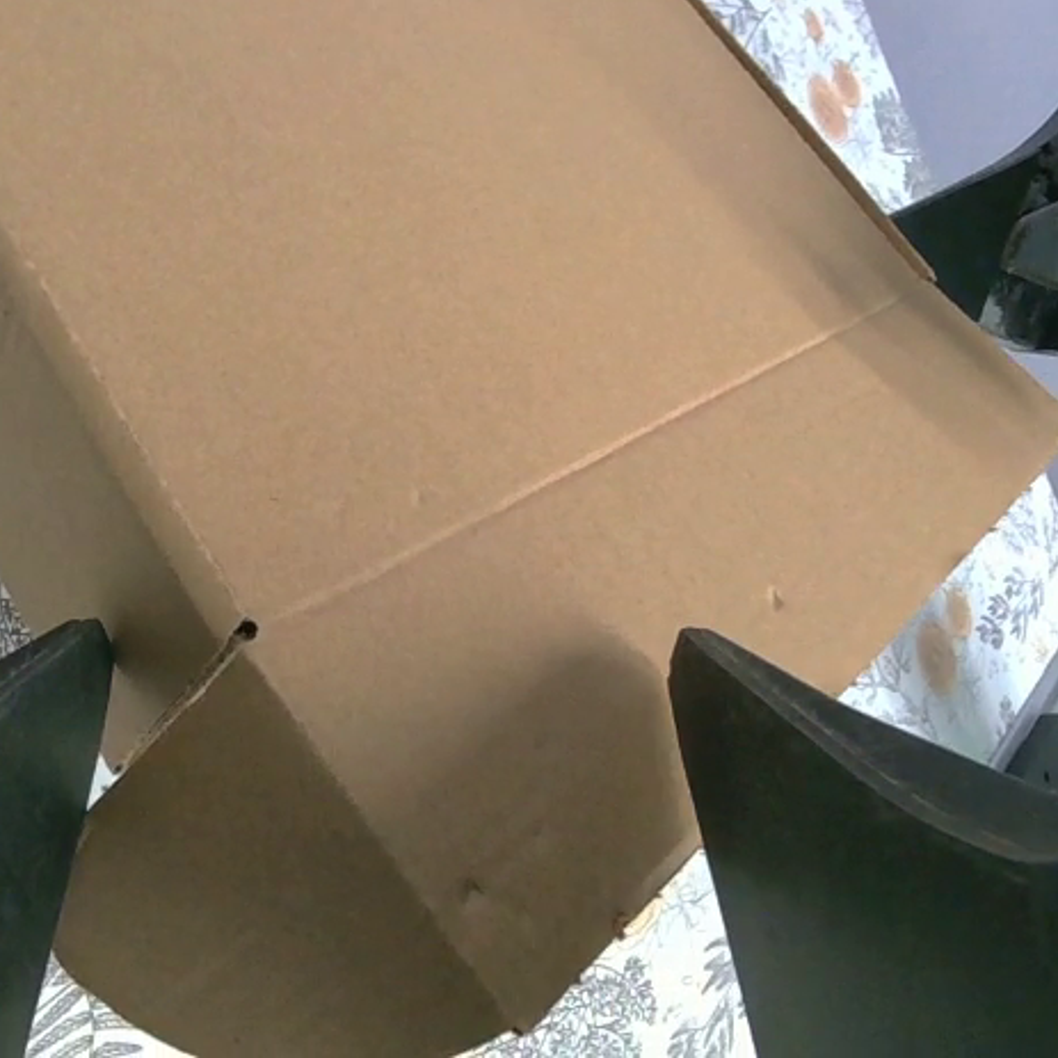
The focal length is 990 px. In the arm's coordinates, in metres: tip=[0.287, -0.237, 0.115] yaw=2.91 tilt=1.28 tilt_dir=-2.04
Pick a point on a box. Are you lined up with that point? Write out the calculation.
Box: pixel (435, 366)
Spot straight below the gripper: (395, 643)
Offset right in the image ≈ 0.007 m
Offset up in the image ≈ 0.048 m
Image right, in the arm's axes = (cos(yaw), sin(yaw)) = (cos(2.91), sin(2.91)) = (-0.973, 0.230)
Image up, in the arm's axes = (-sin(yaw), cos(yaw)) = (-0.230, -0.973)
Move = offset right × image right + offset up × image up = 0.007 × (-0.973, 0.230) + 0.048 × (-0.230, -0.973) = (-0.018, -0.045) m
Goal = tip + move = (0.287, -0.237) + (-0.018, -0.045) = (0.269, -0.282) m
Distance to move = √((-0.018)² + (-0.045)²) = 0.048 m
Lined up (within 0.02 m)? 0.048 ≥ 0.02, so no
